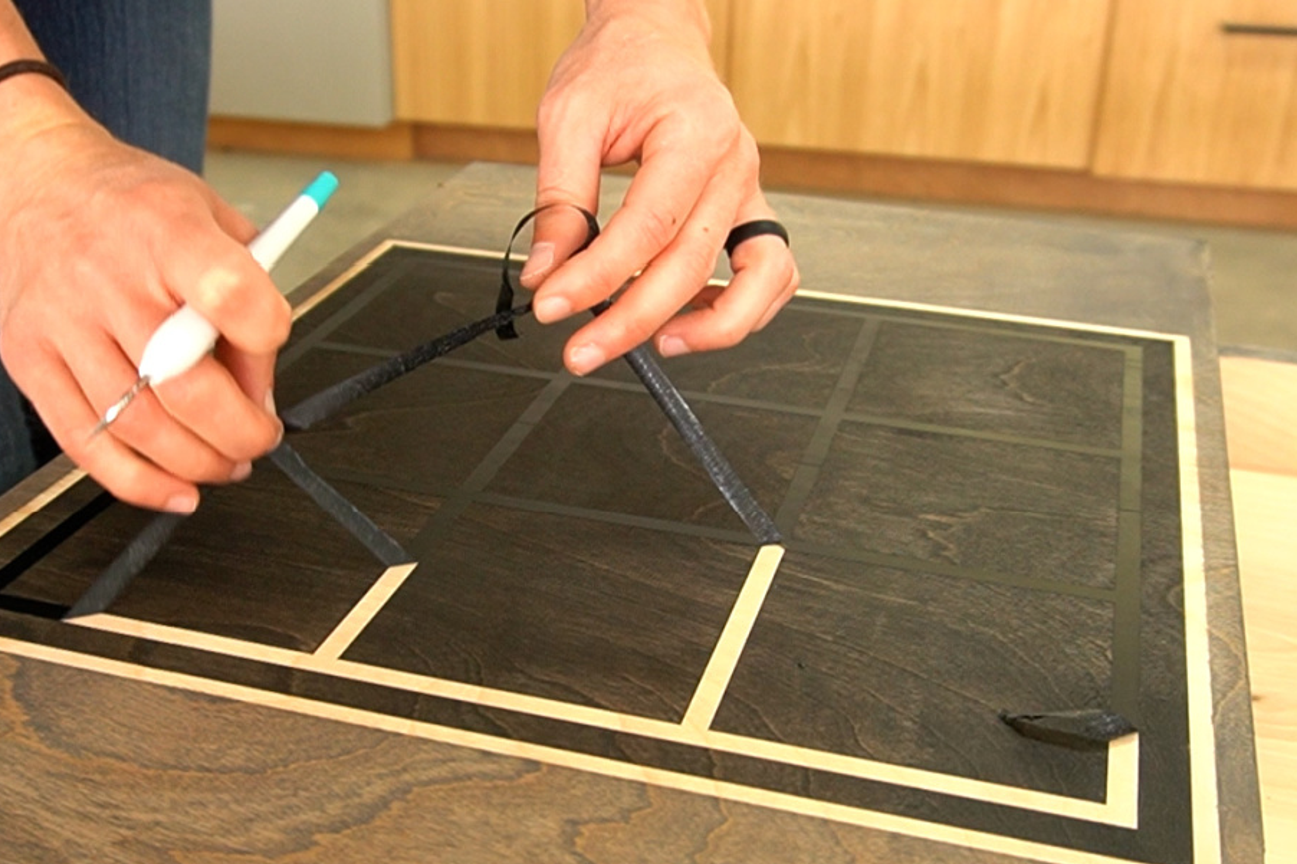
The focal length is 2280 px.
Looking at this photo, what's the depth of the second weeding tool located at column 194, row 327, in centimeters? Roughly 81.6 cm.
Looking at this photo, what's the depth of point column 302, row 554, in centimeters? Roughly 92.7 cm.
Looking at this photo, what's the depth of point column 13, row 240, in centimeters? Roughly 85.3 cm.
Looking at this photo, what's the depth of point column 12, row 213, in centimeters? Roughly 86.0 cm.
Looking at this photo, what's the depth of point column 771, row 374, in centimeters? Roughly 110.7 cm.
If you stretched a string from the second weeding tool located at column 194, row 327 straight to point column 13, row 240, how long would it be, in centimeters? About 9.2 cm.
